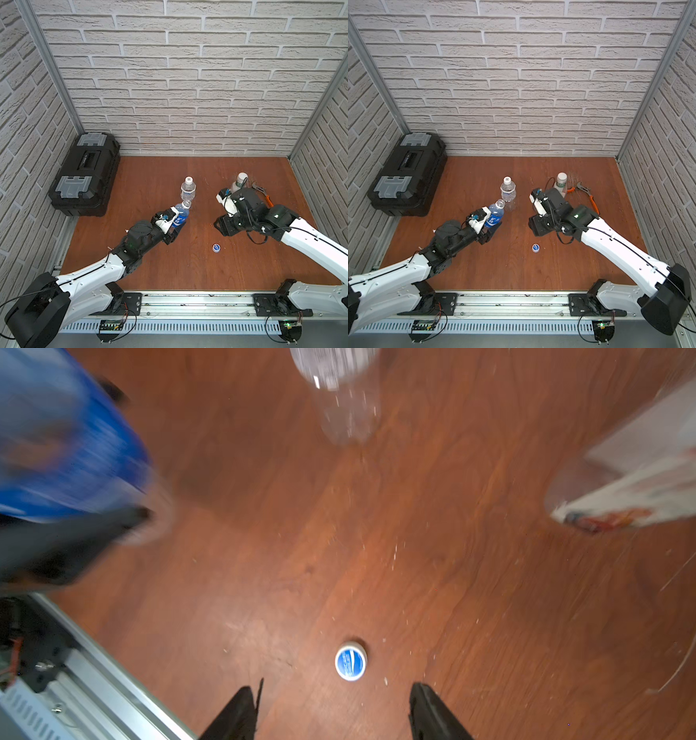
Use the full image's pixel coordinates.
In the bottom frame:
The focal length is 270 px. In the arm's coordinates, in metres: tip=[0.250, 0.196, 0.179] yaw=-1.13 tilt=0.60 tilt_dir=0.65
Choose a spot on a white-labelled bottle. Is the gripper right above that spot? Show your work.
White-labelled bottle: pixel (339, 371)
Where the gripper would land: (361, 627)
Offset right in the picture ≈ -0.009 m
Offset up in the picture ≈ 0.175 m
Picture right, in the arm's axes = (cos(yaw), sin(yaw)) = (cos(-1.13), sin(-1.13)) = (0.427, -0.904)
Picture up, in the arm's axes = (-sin(yaw), cos(yaw)) = (0.904, 0.427)
Move = offset right × picture right + offset up × picture up = -0.009 × (0.427, -0.904) + 0.175 × (0.904, 0.427) = (0.154, 0.083) m
Target = tip + move = (0.250, 0.196) + (0.154, 0.083) = (0.404, 0.279) m
Distance to move = √(0.154² + 0.083²) = 0.175 m
Lined up (within 0.02 m)? 0.175 ≥ 0.02, so no
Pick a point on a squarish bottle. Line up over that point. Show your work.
Squarish bottle: pixel (647, 483)
Where the gripper would land: (361, 627)
Offset right in the picture ≈ 0.173 m
Offset up in the picture ≈ 0.097 m
Picture right, in the arm's axes = (cos(yaw), sin(yaw)) = (cos(-1.13), sin(-1.13)) = (0.427, -0.904)
Picture up, in the arm's axes = (-sin(yaw), cos(yaw)) = (0.904, 0.427)
Move = offset right × picture right + offset up × picture up = 0.173 × (0.427, -0.904) + 0.097 × (0.904, 0.427) = (0.162, -0.115) m
Target = tip + move = (0.250, 0.196) + (0.162, -0.115) = (0.412, 0.081) m
Distance to move = √(0.162² + (-0.115)²) = 0.199 m
Lined up already (within 0.02 m)? 0.199 ≥ 0.02, so no
